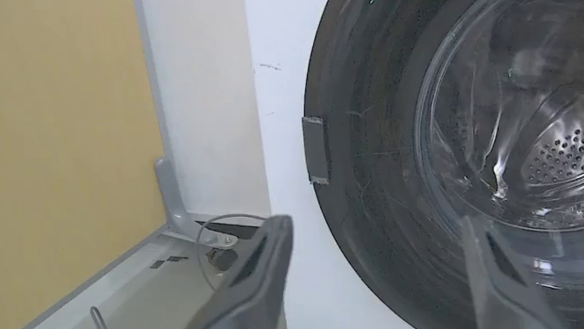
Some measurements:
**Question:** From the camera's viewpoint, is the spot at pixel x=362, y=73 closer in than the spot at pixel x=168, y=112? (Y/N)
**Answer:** Y

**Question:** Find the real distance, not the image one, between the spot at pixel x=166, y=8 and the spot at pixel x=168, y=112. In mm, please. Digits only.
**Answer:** 244

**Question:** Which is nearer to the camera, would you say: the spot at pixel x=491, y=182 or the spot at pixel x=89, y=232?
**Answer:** spot at pixel x=491, y=182

